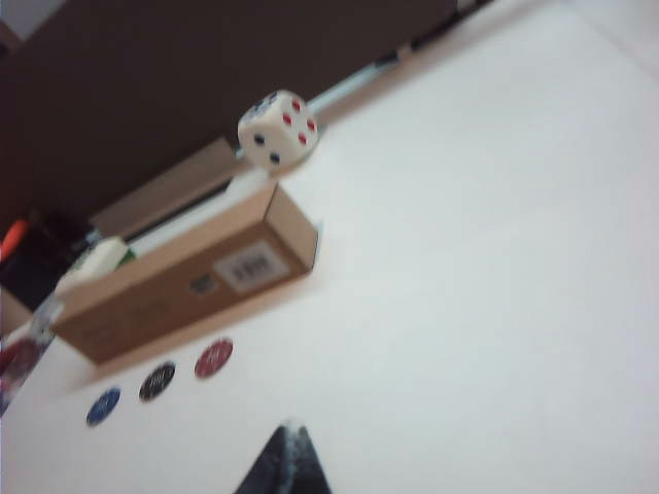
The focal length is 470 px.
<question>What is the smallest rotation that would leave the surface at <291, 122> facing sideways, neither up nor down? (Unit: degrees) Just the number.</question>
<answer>1</answer>
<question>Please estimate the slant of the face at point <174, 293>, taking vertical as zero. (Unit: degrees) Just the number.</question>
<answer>2</answer>
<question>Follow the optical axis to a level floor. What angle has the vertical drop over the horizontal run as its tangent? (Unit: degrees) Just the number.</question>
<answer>28</answer>
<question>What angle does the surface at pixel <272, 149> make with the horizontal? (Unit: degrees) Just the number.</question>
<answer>89</answer>
